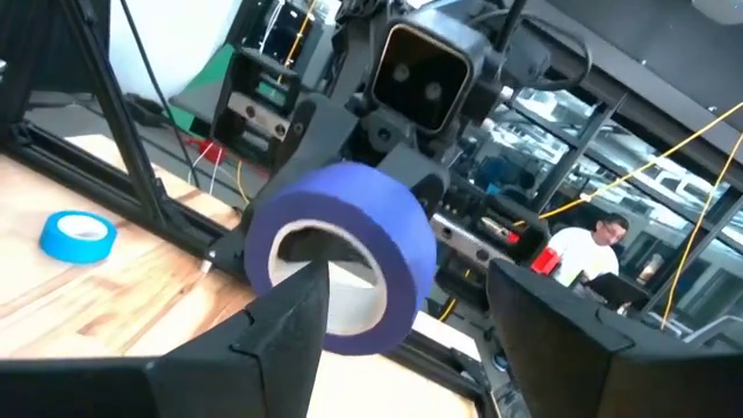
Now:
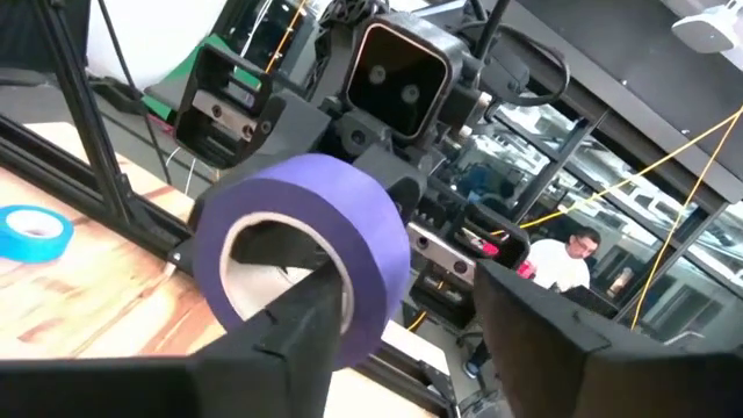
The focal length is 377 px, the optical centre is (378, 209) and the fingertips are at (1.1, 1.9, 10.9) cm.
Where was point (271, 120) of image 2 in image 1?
[303, 122]
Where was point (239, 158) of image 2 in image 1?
[272, 157]
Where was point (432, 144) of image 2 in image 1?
[455, 136]
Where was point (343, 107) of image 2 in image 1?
[368, 104]
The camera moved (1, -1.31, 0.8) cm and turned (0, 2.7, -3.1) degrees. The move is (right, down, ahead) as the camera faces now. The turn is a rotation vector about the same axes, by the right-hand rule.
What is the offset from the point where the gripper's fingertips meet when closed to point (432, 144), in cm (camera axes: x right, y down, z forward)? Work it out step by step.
In image 1: (455, 136)
Lens distortion: small
Without the rotation = (455, 136) rotated by (0, -2.7, 3.1) degrees = (440, 140)
Shift in x = 440 - 432 = 8 px, too small to triangulate
Estimated depth ~ 20.2 cm
Right of the camera = (x - centre x) * depth / focal length = (432 - 378) * 20.2 / 377 = 2.9 cm
Down from the camera = (y - centre y) * depth / focal length = (144 - 209) * 20.2 / 377 = -3.5 cm
Offset = (right, down, depth) - fingertips = (2.9, -3.5, 20.2) - (1.1, 1.9, 10.9) = (1.8, -5.4, 9.3) cm
Is that point where the fingertips would close? no
